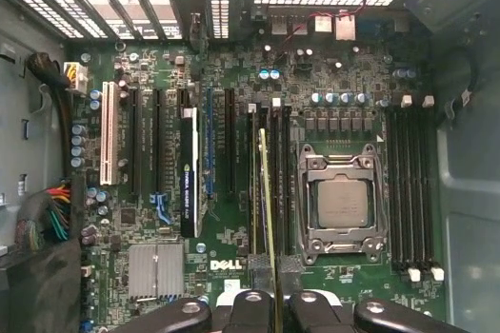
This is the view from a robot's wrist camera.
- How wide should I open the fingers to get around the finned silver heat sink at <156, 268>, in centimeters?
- 4.5 centimeters
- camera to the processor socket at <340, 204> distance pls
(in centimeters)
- 32.3 centimeters
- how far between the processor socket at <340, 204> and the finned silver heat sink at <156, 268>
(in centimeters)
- 16.3 centimeters
